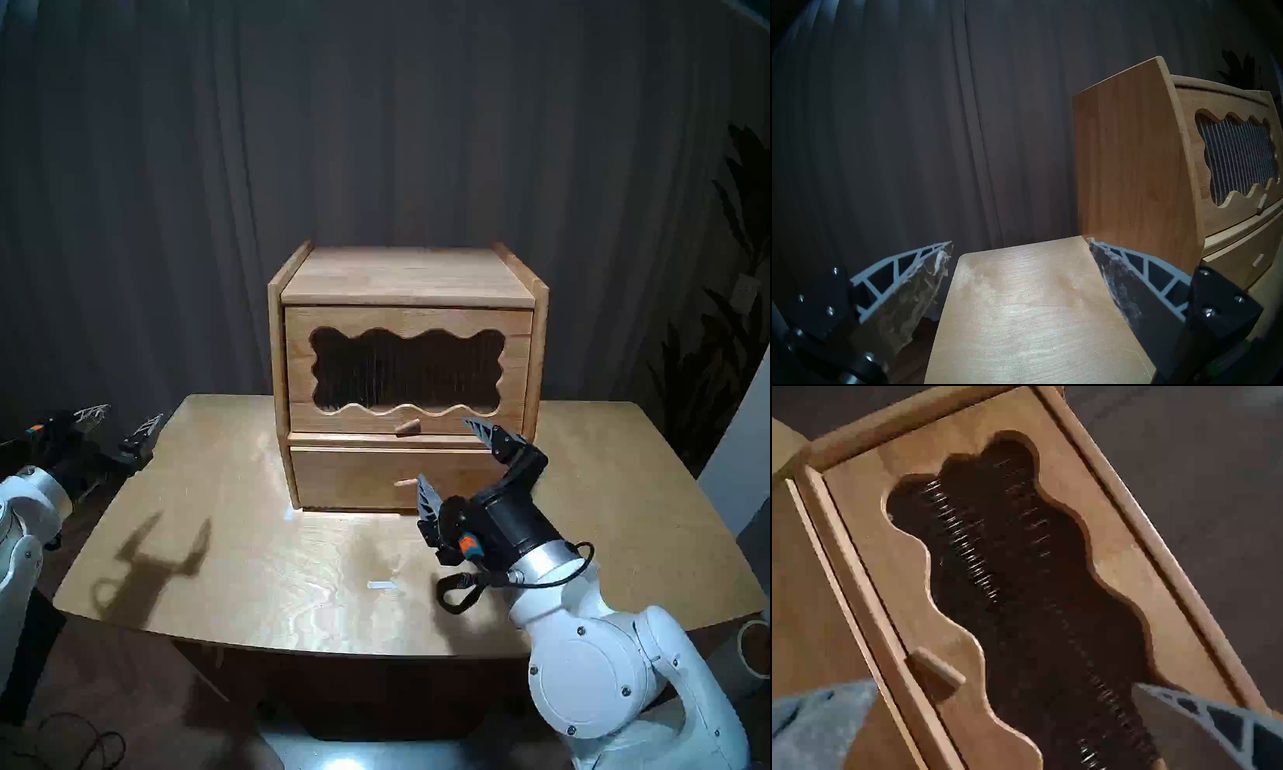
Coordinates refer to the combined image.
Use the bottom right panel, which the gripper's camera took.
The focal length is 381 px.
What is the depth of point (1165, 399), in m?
1.135
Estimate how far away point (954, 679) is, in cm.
26.3
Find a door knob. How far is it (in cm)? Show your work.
Pixel: (936, 674)
Opposite edges: (916, 648), (952, 695)
Span in the image = √((952 − 916)² + (695 − 648)²) = 59 px
True span ≈ 4.1 cm
Distance from the camera = focal length × true span / span in the image = 381 × 4.1 / 59 = 26.5 cm
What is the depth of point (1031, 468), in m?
0.329
